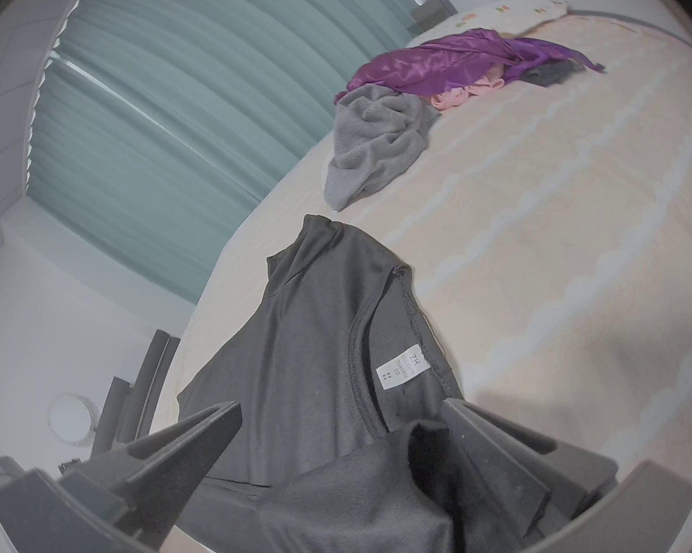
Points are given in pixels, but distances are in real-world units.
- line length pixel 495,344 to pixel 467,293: 4.2 cm.
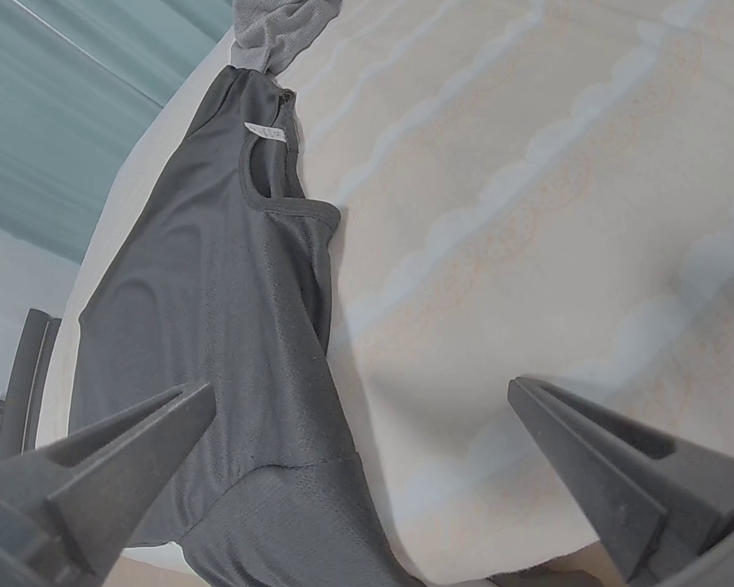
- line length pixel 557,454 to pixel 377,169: 15.7 cm.
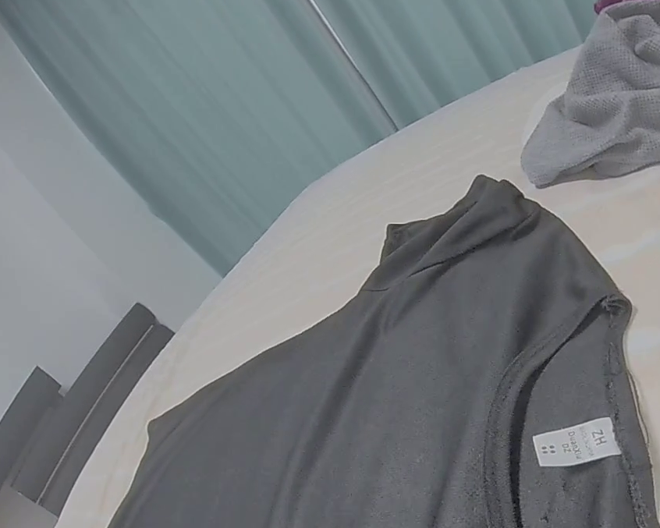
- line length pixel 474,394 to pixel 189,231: 271.2 cm.
